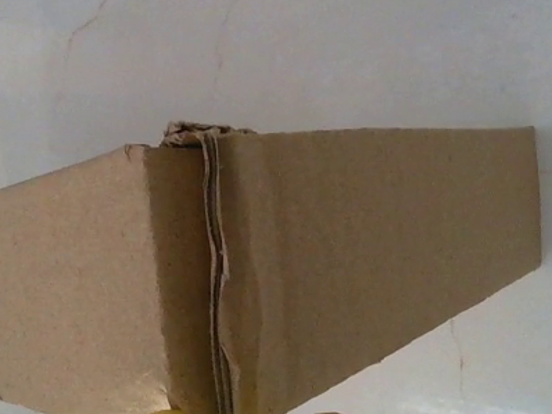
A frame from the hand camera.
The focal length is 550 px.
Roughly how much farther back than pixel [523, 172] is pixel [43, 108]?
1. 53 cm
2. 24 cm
2.
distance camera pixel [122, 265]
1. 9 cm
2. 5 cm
1.
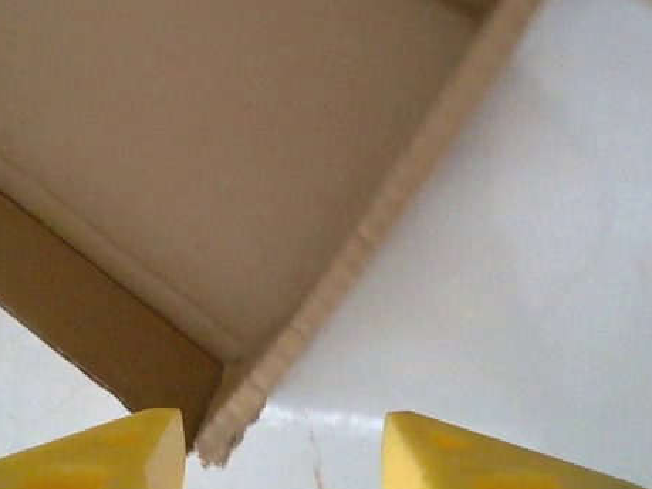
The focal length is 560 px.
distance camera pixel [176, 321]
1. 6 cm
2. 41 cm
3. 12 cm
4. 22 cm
4.
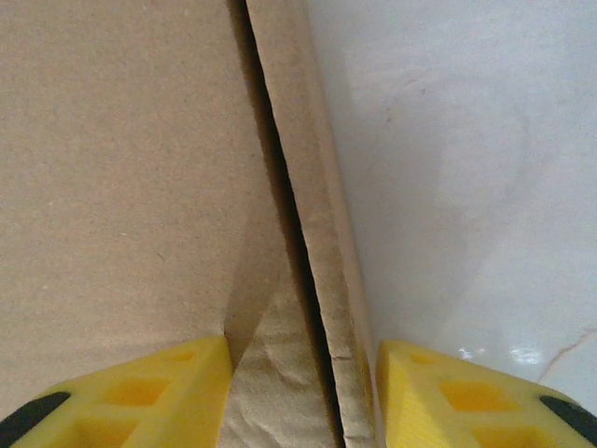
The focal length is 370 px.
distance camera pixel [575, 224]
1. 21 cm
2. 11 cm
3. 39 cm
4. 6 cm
2.
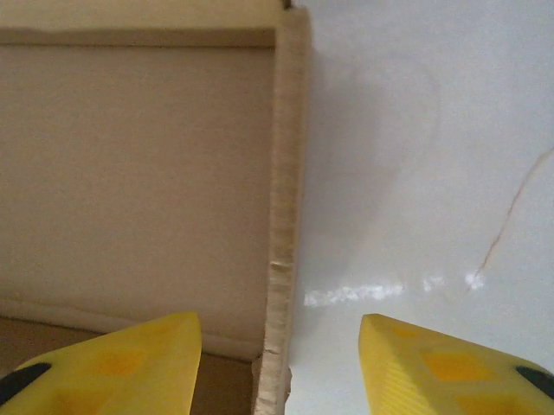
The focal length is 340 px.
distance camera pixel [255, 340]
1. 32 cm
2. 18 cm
2.
